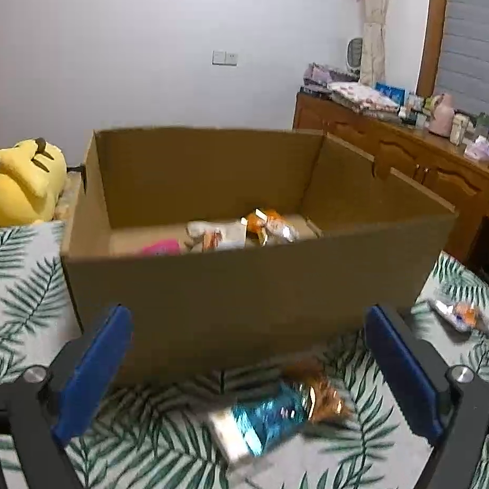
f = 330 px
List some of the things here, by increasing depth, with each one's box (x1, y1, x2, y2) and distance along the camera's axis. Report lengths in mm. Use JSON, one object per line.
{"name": "brown snack packet", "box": [282, 359, 352, 423], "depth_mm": 196}
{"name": "cardboard box", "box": [61, 128, 455, 384], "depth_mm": 207}
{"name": "brown snack packet", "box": [241, 208, 298, 246], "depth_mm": 399}
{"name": "pink thermos", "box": [428, 93, 455, 138], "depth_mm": 1501}
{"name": "wooden cabinet", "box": [376, 134, 423, 181], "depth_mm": 1551}

